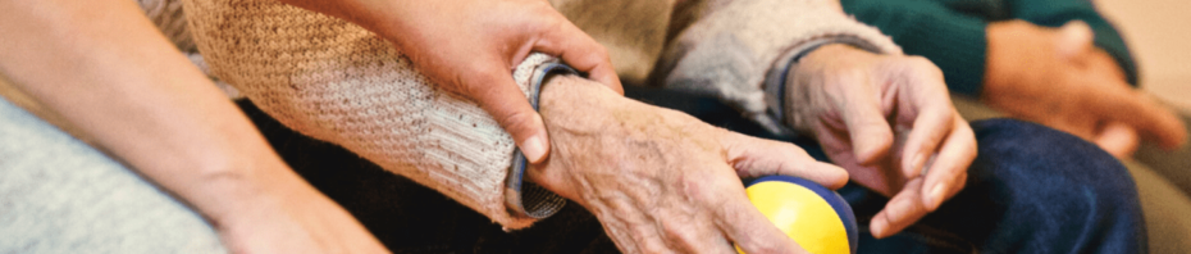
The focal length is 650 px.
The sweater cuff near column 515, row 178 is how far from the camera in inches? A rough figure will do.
13 inches.
